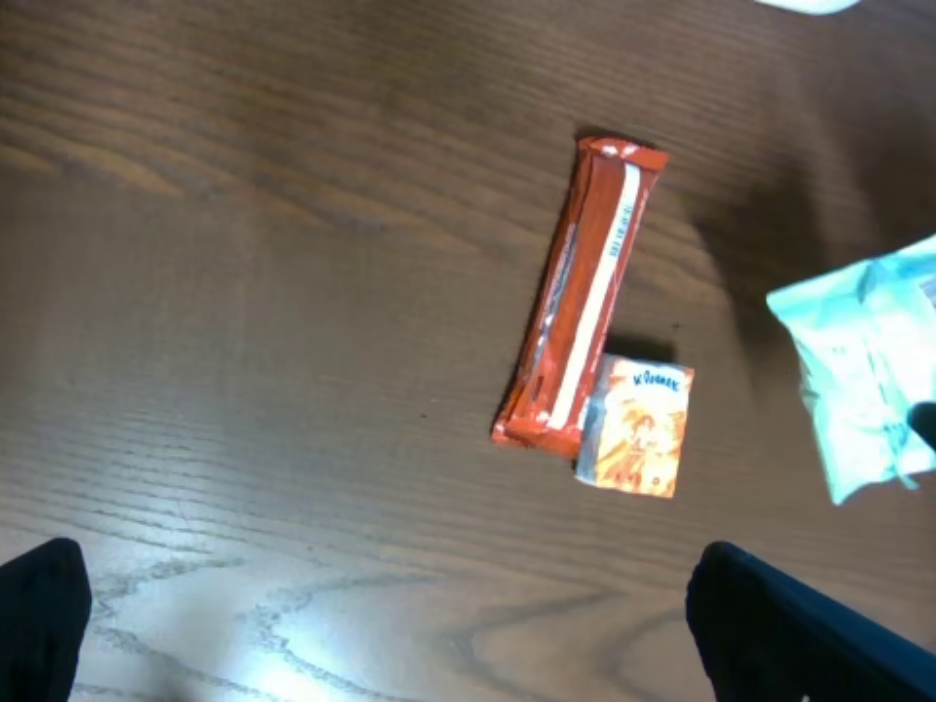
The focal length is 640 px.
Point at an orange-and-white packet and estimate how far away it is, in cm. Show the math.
Position in the image: (539, 422)
Edge pixels: (534, 446), (625, 141)
Span in pixels = sqrt((625 - 534)**2 + (446 - 141)**2) = 318 px
Physical span ~ 17.7 cm
Distance = focal length * physical span / span in pixels = 640 * 17.7 / 318 = 35.6 cm
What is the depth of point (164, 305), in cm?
32.2
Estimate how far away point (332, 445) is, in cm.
34.4
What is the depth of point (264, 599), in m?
0.341
